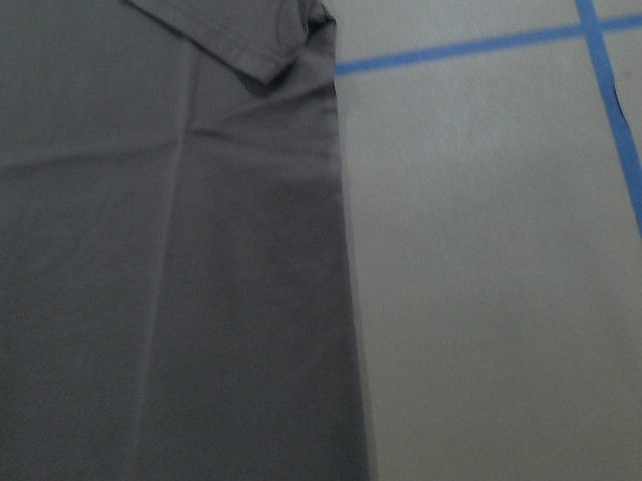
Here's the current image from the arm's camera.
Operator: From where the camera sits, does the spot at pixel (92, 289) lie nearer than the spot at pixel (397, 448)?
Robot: No
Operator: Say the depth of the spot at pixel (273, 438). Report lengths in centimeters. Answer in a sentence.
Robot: That's 23.6 centimetres.
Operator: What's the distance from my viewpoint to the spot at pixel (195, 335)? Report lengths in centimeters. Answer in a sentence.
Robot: It's 26.0 centimetres away.
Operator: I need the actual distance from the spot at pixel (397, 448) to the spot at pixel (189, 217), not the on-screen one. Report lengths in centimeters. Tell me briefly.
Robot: Roughly 17.5 centimetres in a straight line.
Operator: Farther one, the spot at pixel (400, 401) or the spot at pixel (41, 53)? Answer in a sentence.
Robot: It's the spot at pixel (41, 53).
